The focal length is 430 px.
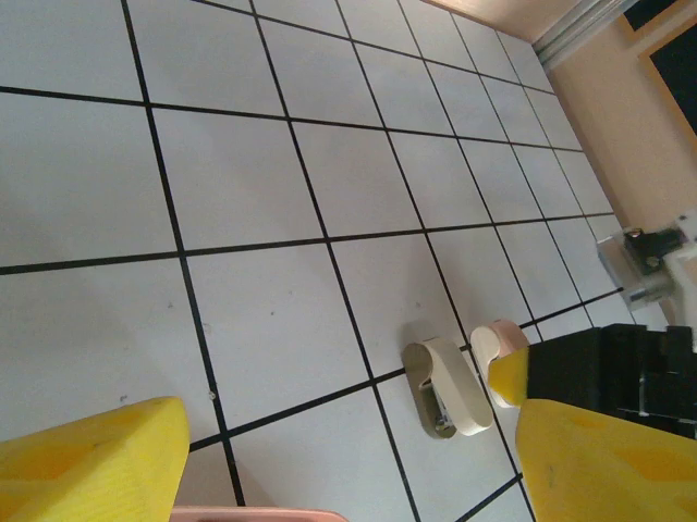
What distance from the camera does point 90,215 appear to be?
221 millimetres

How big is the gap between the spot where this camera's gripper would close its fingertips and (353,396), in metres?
0.179

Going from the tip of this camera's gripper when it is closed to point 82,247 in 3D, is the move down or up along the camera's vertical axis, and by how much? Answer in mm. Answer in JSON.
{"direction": "up", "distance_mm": 42}

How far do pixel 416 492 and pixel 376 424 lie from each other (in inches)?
1.90

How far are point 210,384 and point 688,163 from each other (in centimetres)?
67.6

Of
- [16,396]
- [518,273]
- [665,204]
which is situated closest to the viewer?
[16,396]

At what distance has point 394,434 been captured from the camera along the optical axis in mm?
271

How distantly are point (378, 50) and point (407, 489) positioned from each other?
386 millimetres

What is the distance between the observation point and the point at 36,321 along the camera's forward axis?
192 mm

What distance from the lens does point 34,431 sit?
0.584 feet

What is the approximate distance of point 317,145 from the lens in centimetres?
33.0

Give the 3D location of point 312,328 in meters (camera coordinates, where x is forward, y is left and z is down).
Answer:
(0.268, 0.021, 0.041)

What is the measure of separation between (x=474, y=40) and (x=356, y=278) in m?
0.426

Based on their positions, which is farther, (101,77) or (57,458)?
(101,77)

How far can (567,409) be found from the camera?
0.083 meters

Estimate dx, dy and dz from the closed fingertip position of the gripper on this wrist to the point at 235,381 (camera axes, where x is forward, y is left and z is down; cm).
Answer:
(13.7, 6.1, 2.9)

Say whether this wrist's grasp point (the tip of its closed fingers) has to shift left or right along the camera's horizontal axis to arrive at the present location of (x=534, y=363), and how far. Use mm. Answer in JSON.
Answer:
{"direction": "right", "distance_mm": 102}

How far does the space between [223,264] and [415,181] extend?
19.8 centimetres

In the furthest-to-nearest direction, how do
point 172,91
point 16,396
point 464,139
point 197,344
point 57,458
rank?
point 464,139 > point 172,91 > point 197,344 > point 16,396 > point 57,458

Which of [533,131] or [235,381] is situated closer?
[235,381]

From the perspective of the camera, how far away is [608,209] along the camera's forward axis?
59.3 centimetres

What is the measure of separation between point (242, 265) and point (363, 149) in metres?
0.158

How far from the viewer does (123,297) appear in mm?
215

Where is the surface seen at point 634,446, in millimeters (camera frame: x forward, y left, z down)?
(70, -47, 30)

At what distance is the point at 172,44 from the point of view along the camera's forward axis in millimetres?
290

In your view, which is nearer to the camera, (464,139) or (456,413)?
(456,413)

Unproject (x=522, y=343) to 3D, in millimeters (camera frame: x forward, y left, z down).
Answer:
(322, -132, 60)
